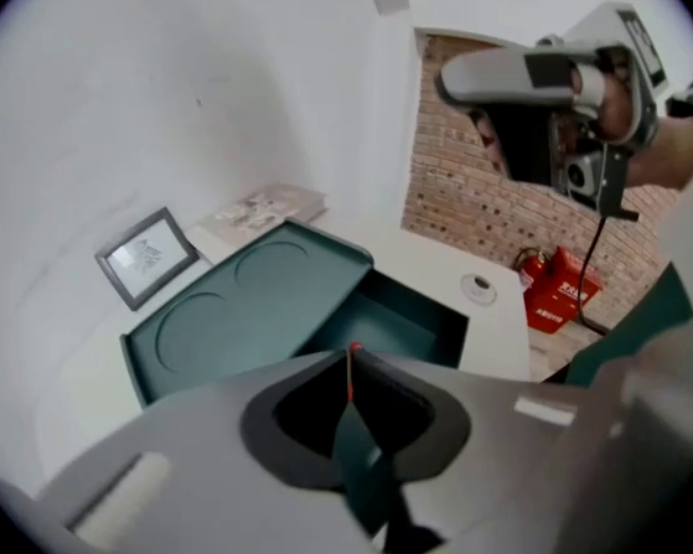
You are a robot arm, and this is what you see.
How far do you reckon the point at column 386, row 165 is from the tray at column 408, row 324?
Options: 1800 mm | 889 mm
889 mm

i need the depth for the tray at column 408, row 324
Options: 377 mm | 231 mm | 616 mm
231 mm

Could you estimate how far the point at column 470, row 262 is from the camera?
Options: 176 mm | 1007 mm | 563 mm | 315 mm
315 mm

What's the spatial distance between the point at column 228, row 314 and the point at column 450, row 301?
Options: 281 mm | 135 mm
281 mm

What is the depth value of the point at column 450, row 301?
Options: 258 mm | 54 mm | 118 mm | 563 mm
258 mm

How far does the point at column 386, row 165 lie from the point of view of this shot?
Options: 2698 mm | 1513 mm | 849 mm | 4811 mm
849 mm

